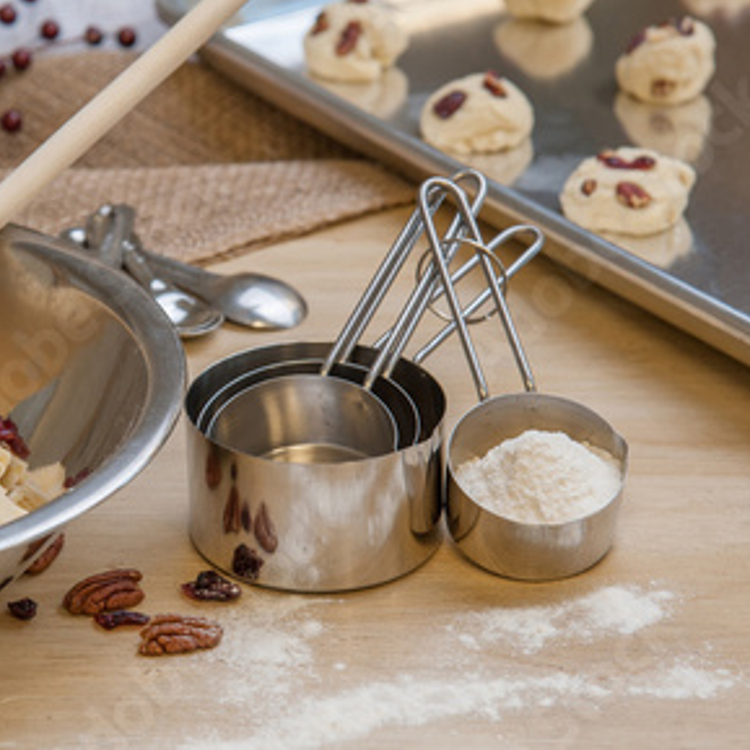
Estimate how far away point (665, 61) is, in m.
1.325
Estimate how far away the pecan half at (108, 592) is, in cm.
98.9
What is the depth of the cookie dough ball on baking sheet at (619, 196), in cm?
118.8
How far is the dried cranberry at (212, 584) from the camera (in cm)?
99.1
